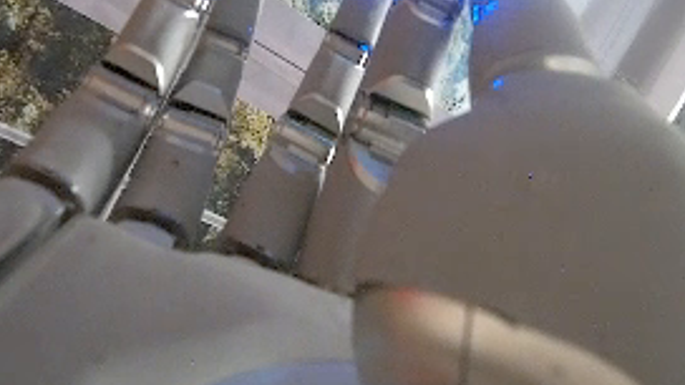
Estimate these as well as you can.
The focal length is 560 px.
[request] Let me know the depth of pixel column 23, row 132.
[reply] around 48.5 centimetres
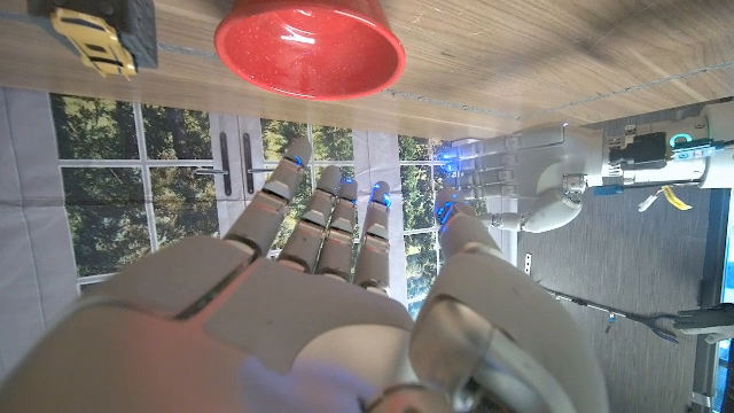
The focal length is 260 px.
[request] Let me know the depth of pixel column 95, row 32.
[reply] around 16.9 centimetres
